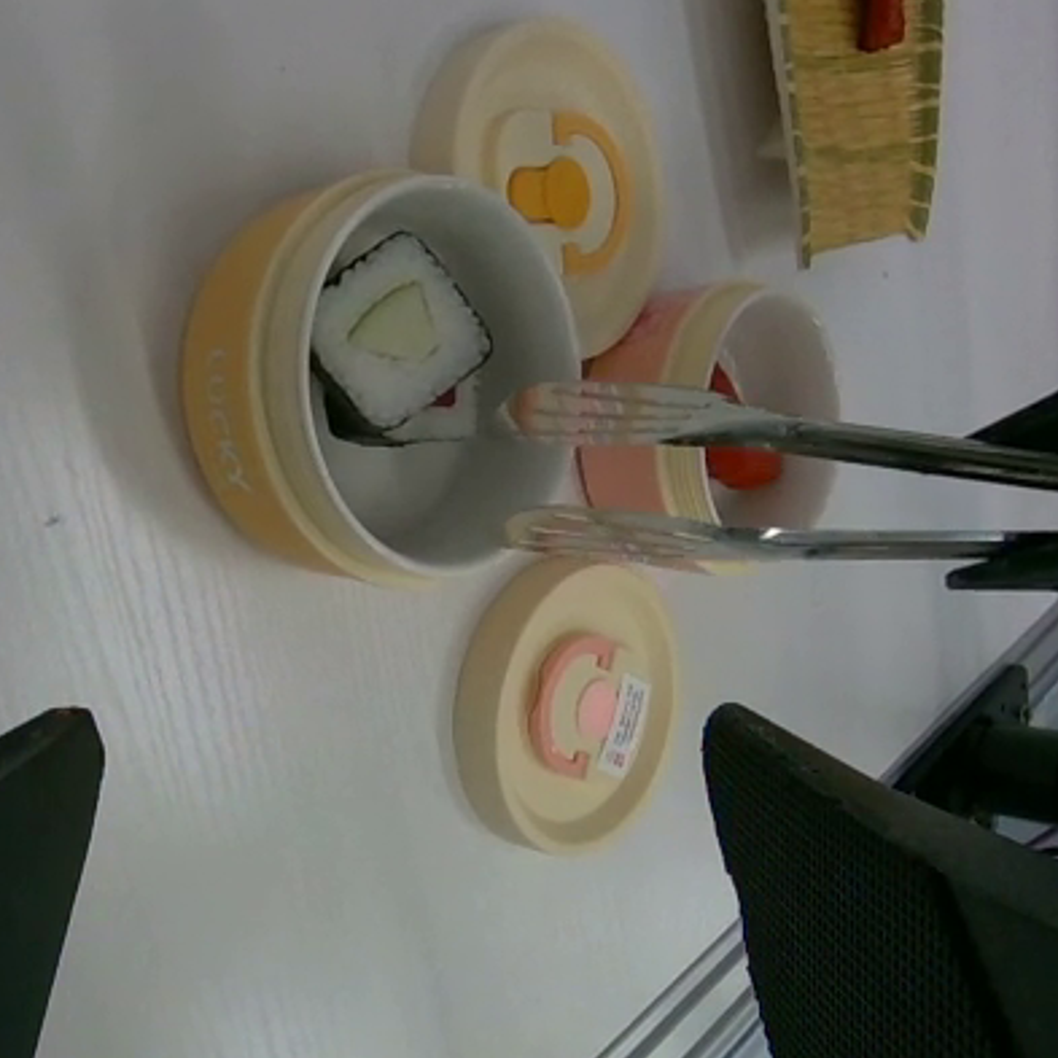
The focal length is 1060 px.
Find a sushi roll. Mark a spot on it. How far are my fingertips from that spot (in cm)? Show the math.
Where the fingertips would meet: pixel (391, 735), depth ~ 14.9 cm
Sushi roll: pixel (399, 340), depth ~ 29.8 cm
Forward = object depth - fingertip depth = 29.8 - 14.9 = 14.9 cm
Right of the fingertips ~ 0.3 cm
Down from the fingertips ~ -9.2 cm
Straight-line distance = sqrt(forward**2 + right**2 + down**2) = sqrt(14.9**2 + 0.3**2 + (-9.2)**2) = 17.5 cm
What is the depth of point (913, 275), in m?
0.599
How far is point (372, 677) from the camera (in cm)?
35.3
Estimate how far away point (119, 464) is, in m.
0.283
